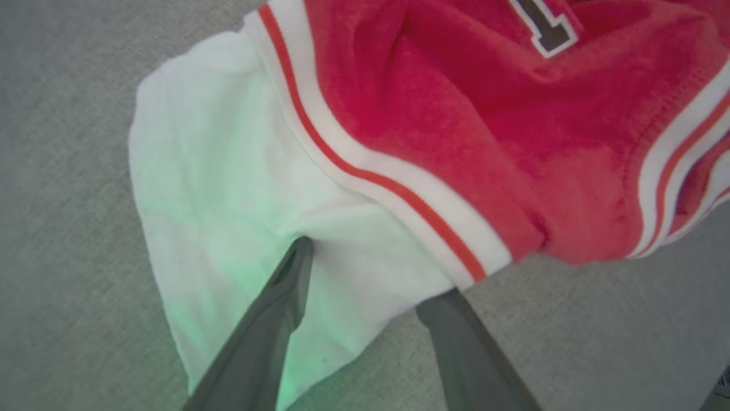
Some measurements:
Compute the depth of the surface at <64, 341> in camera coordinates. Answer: 4 in
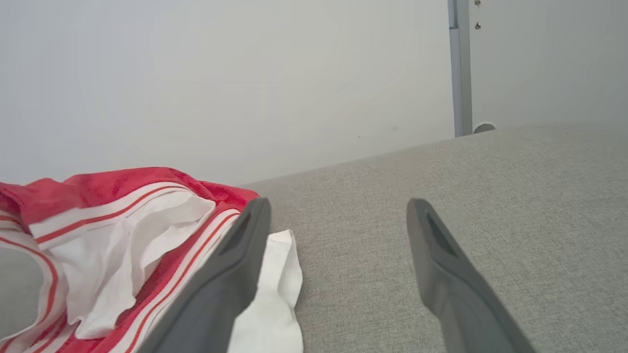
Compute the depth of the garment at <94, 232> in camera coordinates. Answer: 10 in
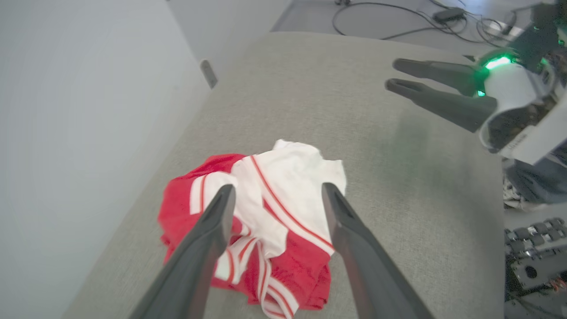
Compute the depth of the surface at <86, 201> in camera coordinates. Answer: 15 in
